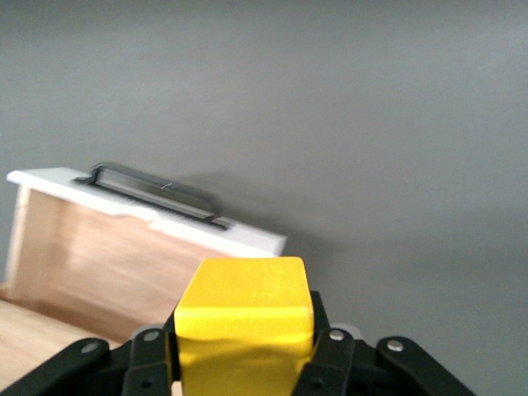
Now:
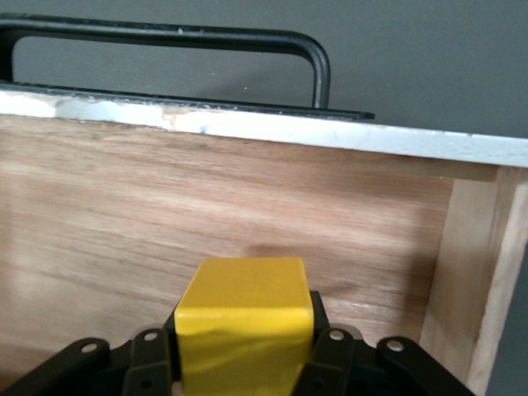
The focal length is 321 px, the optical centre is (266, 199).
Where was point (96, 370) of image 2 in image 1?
on the gripper
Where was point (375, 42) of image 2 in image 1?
[277, 169]
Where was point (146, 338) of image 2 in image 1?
on the gripper
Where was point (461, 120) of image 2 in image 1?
[317, 217]
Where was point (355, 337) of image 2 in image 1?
on the gripper
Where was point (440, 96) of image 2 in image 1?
[307, 203]
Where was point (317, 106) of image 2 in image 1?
[213, 218]
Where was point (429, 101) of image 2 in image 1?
[301, 204]
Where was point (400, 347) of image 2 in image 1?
on the gripper
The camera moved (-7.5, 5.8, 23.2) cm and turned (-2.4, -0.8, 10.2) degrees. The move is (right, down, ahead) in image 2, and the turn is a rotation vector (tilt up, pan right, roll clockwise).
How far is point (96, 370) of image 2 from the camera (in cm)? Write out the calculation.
Same point in image 1: it moves with the camera, so can't triangulate
Depth by eye ≈ 10.4 cm
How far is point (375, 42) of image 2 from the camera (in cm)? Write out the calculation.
Same point in image 1: (277, 169)
Lens distortion: small
With the camera's turn undone = (277, 169) rotated by (2.4, 0.8, -10.2) degrees = (275, 154)
Parallax in y = 154 − 42 = 112 px
Pixels from centre = 154 − 199 = -45 px
Depth = (focal length × move down − pixels from centre × move ahead) ÷ parallax = (321 × 5.8 − (-45) × 23.2) ÷ 112 = (1861.8 − (-1044)) ÷ 112 = 2905.8 ÷ 112 = 25.9 cm
